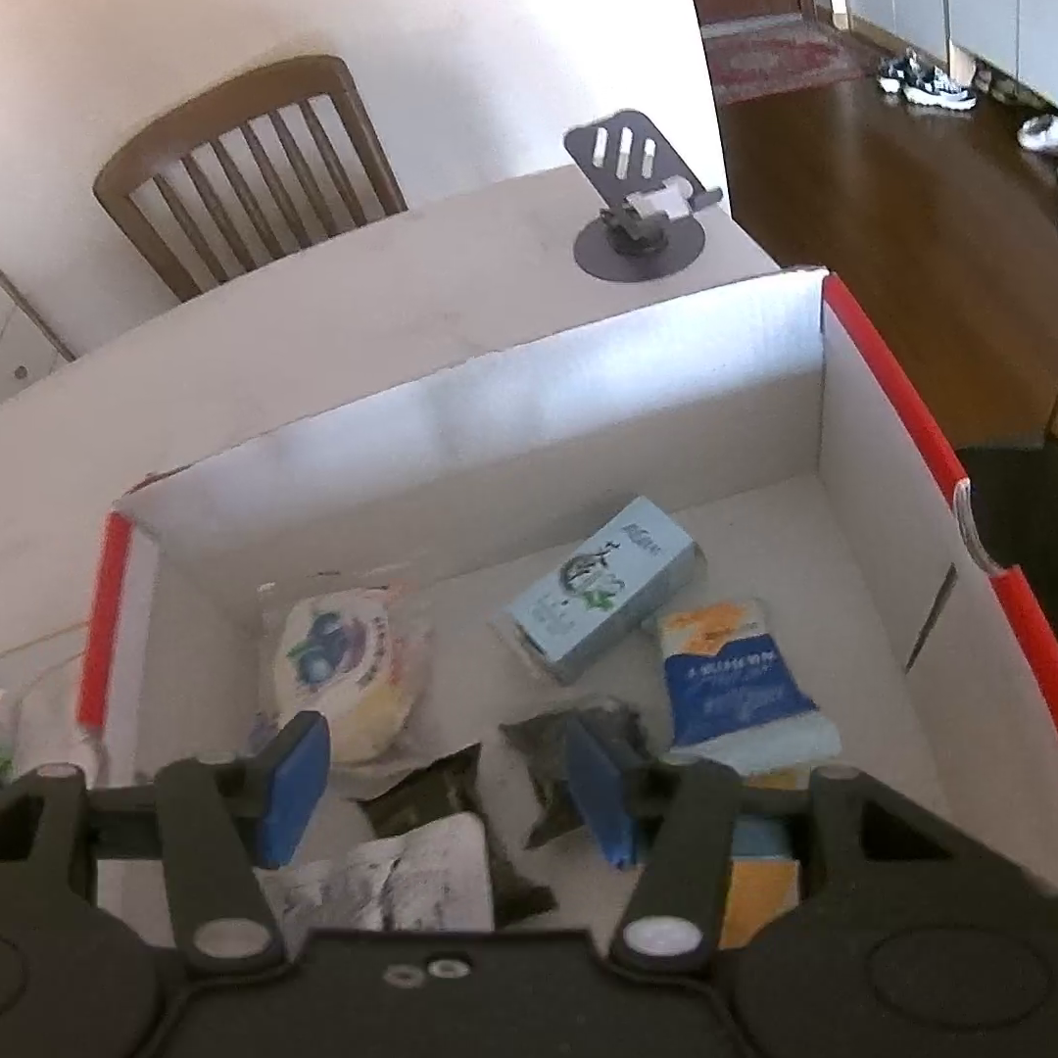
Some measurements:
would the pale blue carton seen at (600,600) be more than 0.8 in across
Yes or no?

Yes

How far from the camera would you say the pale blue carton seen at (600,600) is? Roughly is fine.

26 cm

